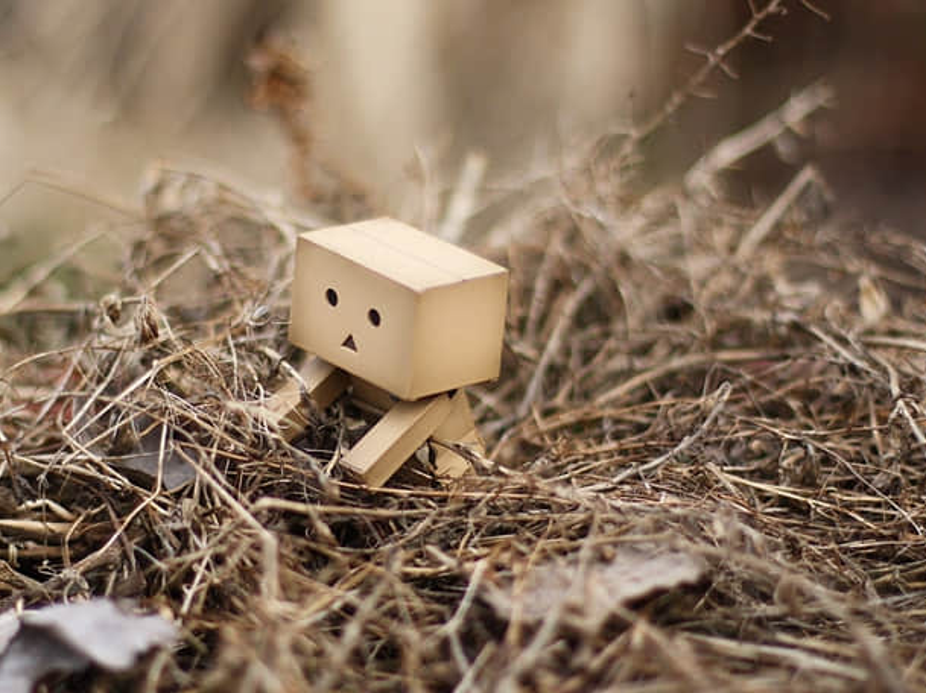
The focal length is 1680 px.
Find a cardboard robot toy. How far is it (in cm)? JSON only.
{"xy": [393, 341], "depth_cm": 39.4}
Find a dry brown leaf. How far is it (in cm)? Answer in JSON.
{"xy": [595, 584], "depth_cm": 34.4}
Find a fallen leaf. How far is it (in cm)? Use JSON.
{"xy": [47, 657], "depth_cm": 34.3}
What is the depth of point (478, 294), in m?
0.397
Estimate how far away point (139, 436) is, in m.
0.402
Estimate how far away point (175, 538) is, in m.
0.380
